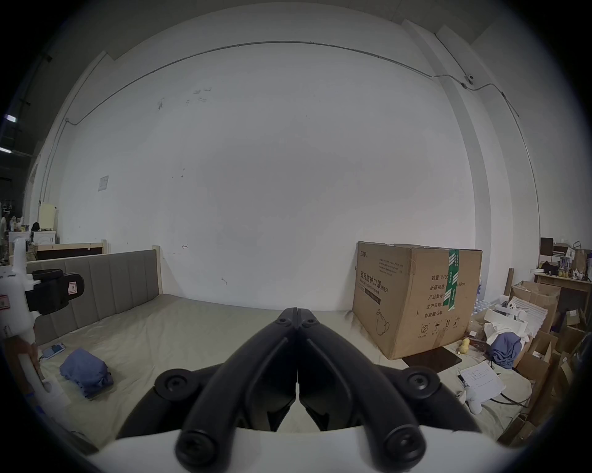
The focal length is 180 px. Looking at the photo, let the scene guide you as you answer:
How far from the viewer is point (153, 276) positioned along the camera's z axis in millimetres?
1038

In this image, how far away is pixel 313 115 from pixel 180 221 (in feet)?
4.325

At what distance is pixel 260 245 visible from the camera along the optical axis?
1.169m

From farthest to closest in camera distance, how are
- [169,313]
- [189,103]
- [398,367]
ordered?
[189,103], [169,313], [398,367]

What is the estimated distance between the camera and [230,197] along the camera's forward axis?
1161 mm

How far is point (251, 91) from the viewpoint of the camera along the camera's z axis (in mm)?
1150

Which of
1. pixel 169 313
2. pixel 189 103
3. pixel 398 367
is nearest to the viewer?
pixel 398 367

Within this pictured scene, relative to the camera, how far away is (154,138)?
3.729 feet

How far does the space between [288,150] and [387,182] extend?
77.8 cm

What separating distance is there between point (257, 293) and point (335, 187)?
912mm

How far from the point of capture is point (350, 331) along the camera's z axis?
33.57 inches

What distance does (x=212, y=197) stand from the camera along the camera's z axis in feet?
3.801

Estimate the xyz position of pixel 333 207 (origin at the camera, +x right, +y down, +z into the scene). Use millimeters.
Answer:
(256, -205, 1174)

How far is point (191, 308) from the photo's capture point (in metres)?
0.986

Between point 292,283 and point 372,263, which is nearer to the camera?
point 372,263

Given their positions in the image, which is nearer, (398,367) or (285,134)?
(398,367)

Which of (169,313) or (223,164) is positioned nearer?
(169,313)

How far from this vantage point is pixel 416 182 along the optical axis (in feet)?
3.851

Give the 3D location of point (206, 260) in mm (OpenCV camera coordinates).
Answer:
(-644, 167, 1160)

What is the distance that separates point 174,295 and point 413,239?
194.9cm

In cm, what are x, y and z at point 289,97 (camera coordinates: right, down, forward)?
(-5.3, -115.8, 115.5)

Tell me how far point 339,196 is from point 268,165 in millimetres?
543

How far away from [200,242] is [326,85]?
1680 mm
